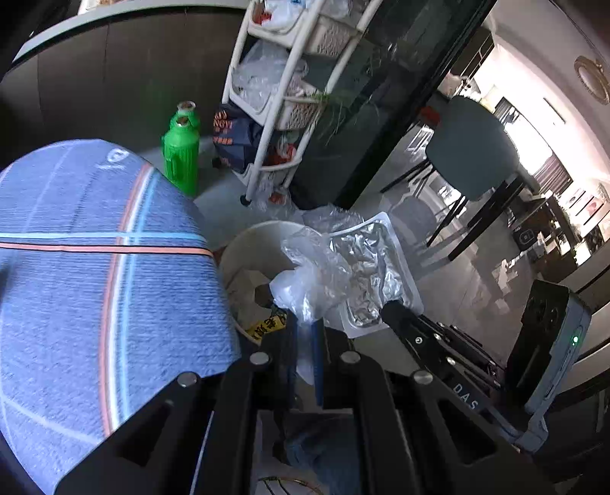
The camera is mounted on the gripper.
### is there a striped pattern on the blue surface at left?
Yes, the blue surface has stripes running across it.

### depth from camera for the white shelf rack at x=282, y=95
Use m.
0.547 m.

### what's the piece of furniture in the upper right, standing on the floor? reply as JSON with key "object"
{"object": "dark chair"}

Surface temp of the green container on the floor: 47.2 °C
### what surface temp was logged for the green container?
The green container's surface temp was logged as 47.2 °C.

### Along the viewing direction, how far away is the white trash bin at x=244, y=248 in m?
0.336 m.

### What depth would a depth sensor at the camera report for the dark chair at x=473, y=152 in m?
0.860 m.

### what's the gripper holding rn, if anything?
It's holding a crumpled clear plastic bag.

### What is the direct line distance between the white trash bin at x=244, y=248 and the green bottle at x=181, y=152 in m?
0.541 m.

